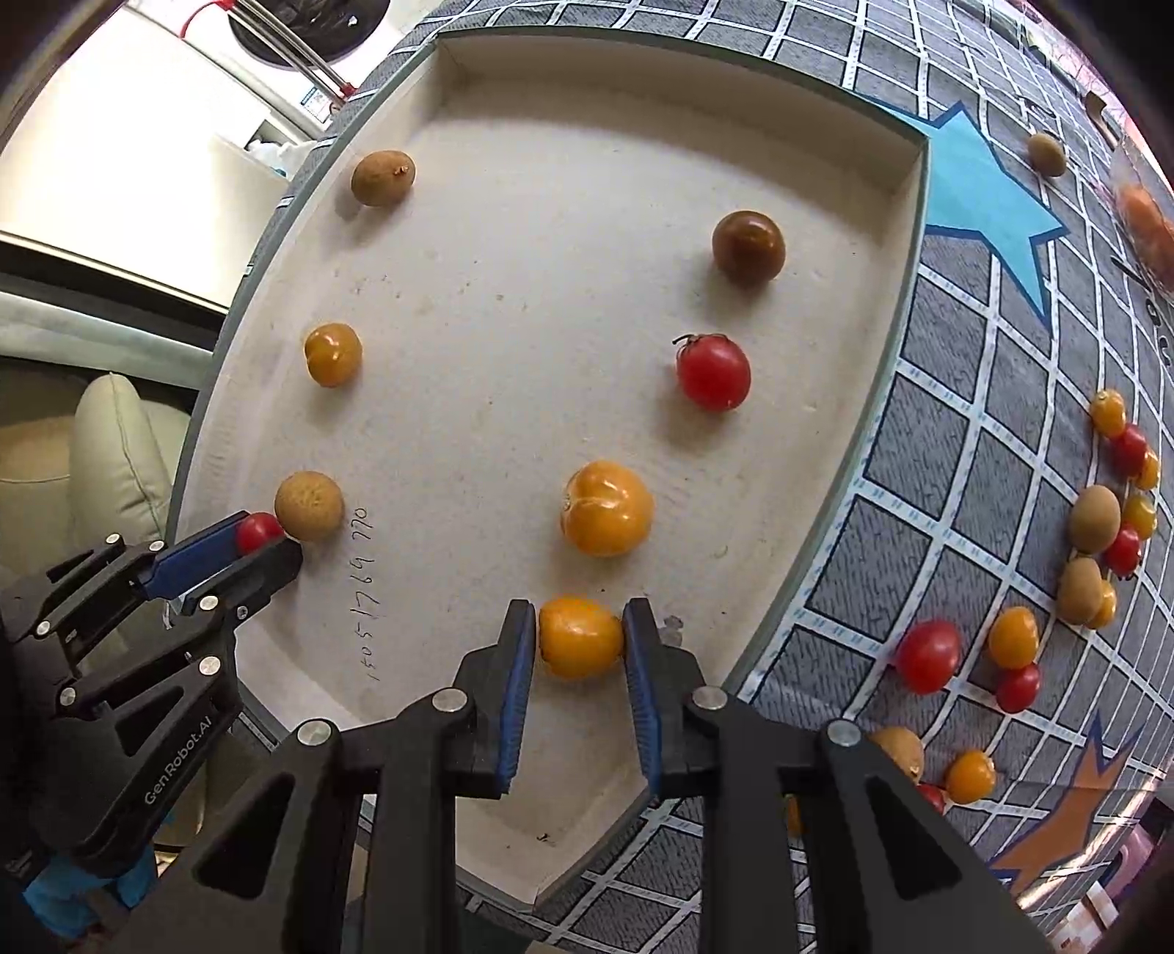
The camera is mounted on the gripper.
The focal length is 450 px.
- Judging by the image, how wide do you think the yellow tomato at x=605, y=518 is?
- Roughly 2.2 cm.
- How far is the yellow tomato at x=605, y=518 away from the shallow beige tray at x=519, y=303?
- Roughly 7.6 cm.
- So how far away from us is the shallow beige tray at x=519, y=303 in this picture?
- Roughly 13.3 cm.
